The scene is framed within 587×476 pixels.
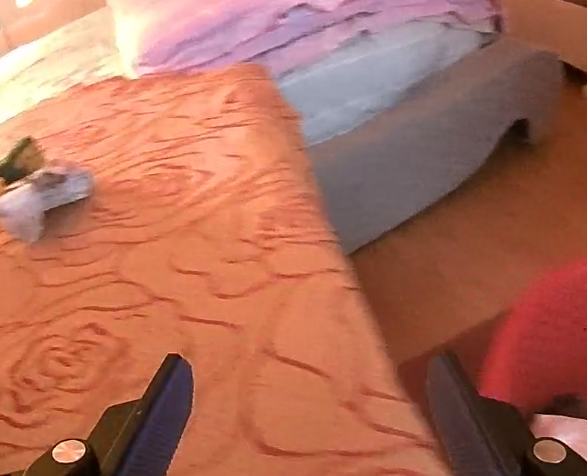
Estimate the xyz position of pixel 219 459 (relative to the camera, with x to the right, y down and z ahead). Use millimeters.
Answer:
(-27, 78, 148)

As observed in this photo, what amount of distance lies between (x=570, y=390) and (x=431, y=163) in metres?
0.787

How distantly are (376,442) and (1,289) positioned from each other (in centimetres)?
23.6

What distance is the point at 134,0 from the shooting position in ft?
3.825

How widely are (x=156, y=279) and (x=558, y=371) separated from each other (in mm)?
248

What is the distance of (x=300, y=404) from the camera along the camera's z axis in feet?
0.519

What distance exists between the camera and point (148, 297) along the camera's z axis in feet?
0.704

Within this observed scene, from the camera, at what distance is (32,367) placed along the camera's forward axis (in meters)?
0.194

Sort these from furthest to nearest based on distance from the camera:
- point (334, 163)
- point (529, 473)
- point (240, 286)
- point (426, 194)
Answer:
1. point (426, 194)
2. point (334, 163)
3. point (240, 286)
4. point (529, 473)

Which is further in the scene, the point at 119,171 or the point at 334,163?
the point at 334,163

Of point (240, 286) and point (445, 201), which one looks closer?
point (240, 286)

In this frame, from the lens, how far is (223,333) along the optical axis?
7.47 inches

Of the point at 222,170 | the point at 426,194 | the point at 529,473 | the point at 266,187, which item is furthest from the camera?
the point at 426,194

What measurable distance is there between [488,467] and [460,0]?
113.4cm

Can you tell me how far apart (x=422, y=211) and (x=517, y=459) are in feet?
3.451

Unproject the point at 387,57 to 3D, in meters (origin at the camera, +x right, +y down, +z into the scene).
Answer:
(0.196, -0.380, 0.903)

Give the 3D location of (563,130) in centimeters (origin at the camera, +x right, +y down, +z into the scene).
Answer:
(82.4, -33.7, 121.1)

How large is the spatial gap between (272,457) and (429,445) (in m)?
0.054

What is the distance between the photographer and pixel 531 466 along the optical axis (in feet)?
0.219

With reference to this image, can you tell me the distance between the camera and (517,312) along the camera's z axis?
0.214 meters

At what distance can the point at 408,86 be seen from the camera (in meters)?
0.959

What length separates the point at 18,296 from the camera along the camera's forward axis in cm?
23.5

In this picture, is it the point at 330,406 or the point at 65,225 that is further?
the point at 65,225
